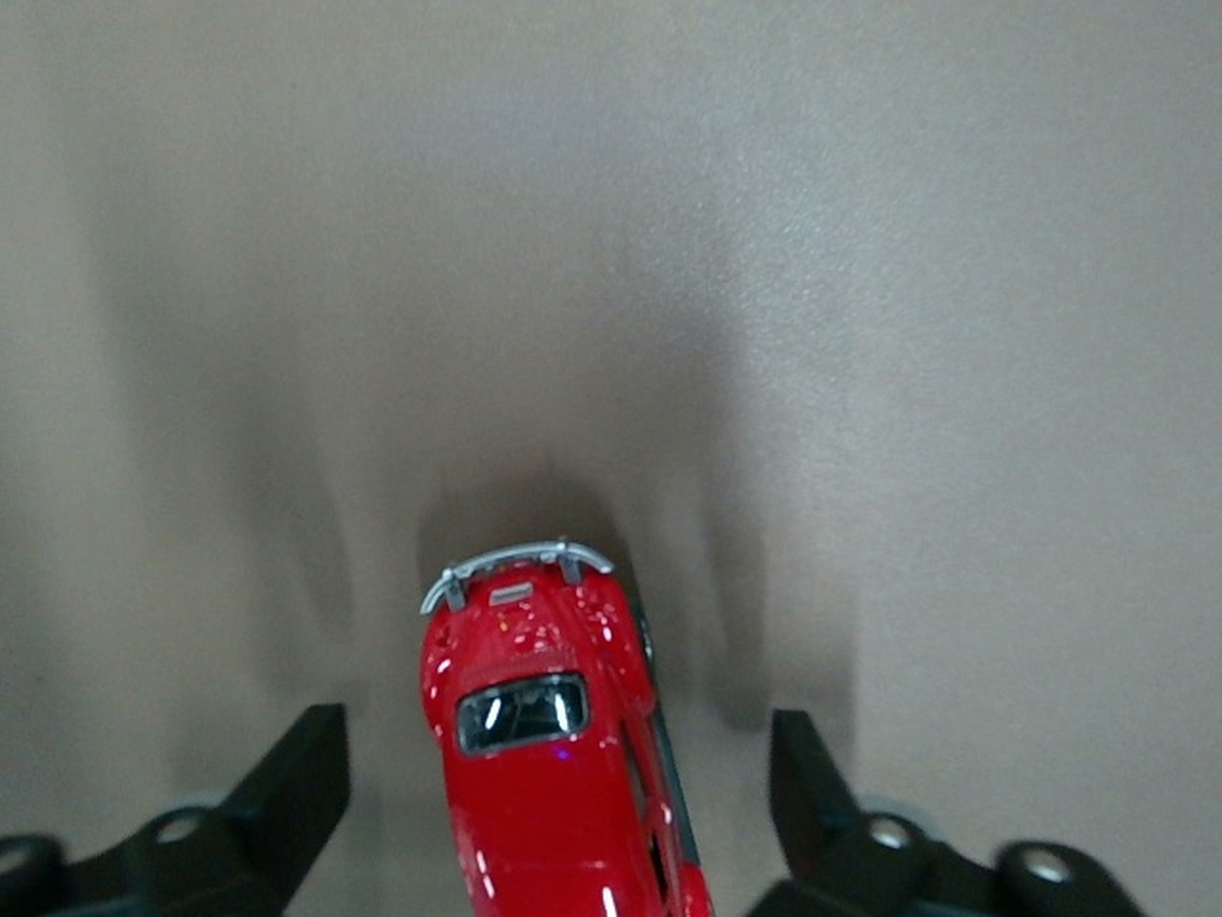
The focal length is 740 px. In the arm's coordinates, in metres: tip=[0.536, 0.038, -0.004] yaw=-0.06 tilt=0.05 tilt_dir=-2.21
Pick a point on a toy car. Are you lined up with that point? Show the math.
Toy car: pixel (569, 822)
Spot straight below the gripper: (567, 730)
Gap right in the image: about 0.004 m
Gap up in the image: about 0.004 m
Image right, in the arm's axes = (cos(yaw), sin(yaw)) = (cos(-0.06), sin(-0.06)) = (0.998, -0.060)
Image up, in the arm's axes = (-sin(yaw), cos(yaw)) = (0.060, 0.998)
Move = gap right * image right + gap up * image up = 0.004 * (0.998, -0.060) + 0.004 * (0.060, 0.998) = (0.004, 0.004) m
Goal = tip + move = (0.536, 0.038) + (0.004, 0.004) = (0.540, 0.042) m
Distance to move = sqrt(0.004^2 + 0.004^2) = 0.006 m
Lined up (within 0.02 m)? 0.006 < 0.02, so yes
